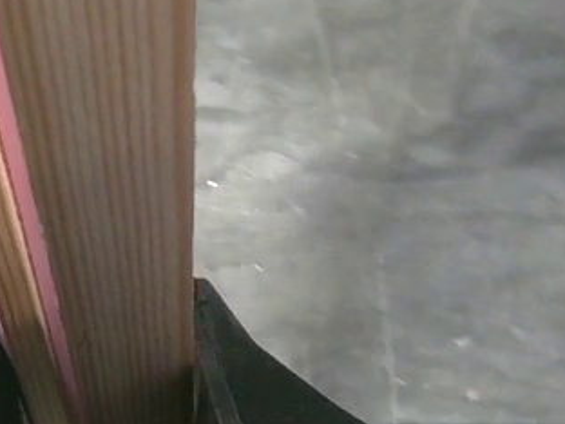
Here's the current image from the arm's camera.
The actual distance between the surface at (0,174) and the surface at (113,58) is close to 0.017 m.
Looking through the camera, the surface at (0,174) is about 0.077 m away.
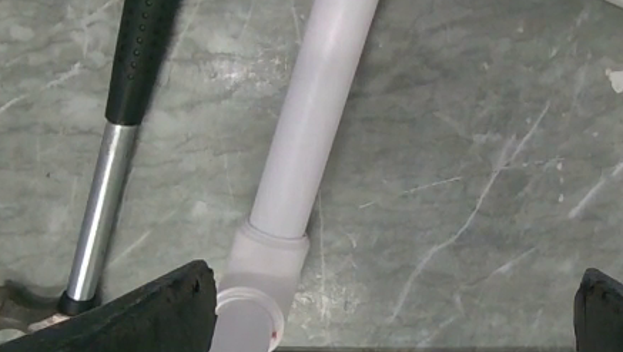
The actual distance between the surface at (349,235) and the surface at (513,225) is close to 0.081 m.
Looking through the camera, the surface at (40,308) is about 0.313 m away.
